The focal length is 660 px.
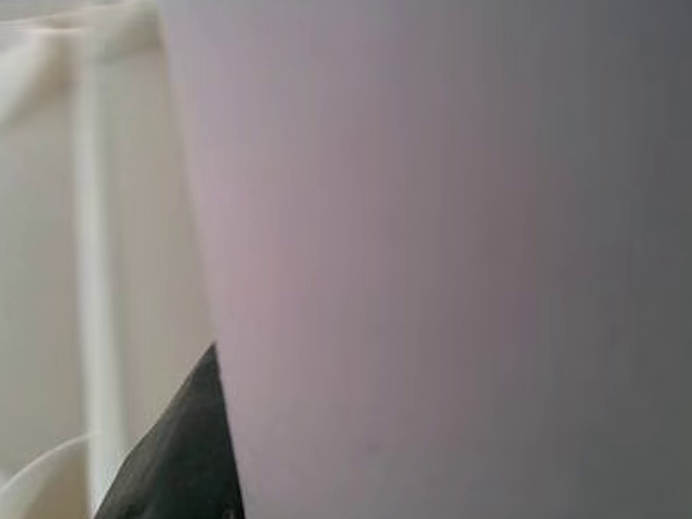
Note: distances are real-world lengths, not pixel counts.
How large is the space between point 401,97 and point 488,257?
1.4 centimetres

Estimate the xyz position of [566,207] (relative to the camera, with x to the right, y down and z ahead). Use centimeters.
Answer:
(1.7, -0.4, 4.9)

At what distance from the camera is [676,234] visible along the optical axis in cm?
4.9

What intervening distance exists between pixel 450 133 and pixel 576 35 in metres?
0.011

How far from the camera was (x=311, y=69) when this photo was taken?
0.048 metres

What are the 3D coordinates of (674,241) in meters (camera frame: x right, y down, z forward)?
(0.025, -0.001, 0.049)

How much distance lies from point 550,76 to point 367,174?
0.051 feet

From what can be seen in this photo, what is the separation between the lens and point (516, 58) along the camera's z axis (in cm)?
4.7

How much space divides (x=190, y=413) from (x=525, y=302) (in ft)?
0.113

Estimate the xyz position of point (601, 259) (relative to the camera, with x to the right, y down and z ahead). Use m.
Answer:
(0.020, 0.000, 0.050)

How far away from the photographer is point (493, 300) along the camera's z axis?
53mm

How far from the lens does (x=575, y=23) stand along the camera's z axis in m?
0.045

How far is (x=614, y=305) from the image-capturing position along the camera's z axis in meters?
0.052

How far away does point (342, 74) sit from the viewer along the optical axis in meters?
0.049

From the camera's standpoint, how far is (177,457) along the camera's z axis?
0.202 feet

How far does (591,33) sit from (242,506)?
0.049 meters

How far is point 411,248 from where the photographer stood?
5.4 centimetres
